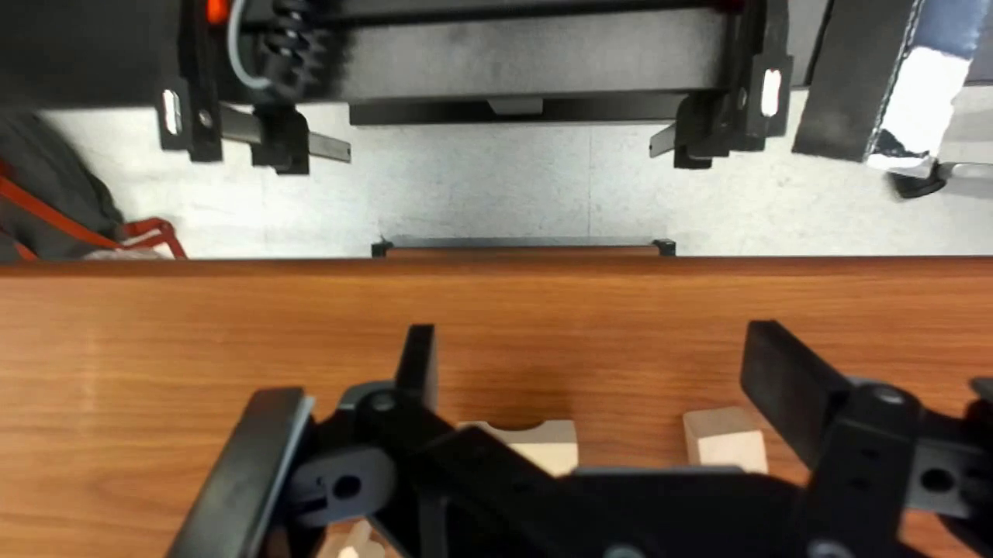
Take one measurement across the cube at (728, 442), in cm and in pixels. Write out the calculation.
True size ≈ 3.5 cm
Edge pixels: (686, 447), (764, 438)
Apparent size = sqrt((764 - 686)^2 + (447 - 438)^2) = 79 px
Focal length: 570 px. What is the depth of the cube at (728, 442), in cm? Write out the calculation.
Distance = focal length * true size / apparent size = 570 * 3.5 / 79 = 25.3 cm
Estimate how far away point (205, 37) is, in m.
0.284
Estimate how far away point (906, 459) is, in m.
0.090
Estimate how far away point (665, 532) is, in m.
0.083
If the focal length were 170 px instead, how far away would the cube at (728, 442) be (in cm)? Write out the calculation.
Distance = focal length * true size / apparent size = 170 * 3.5 / 79 = 7.5 cm
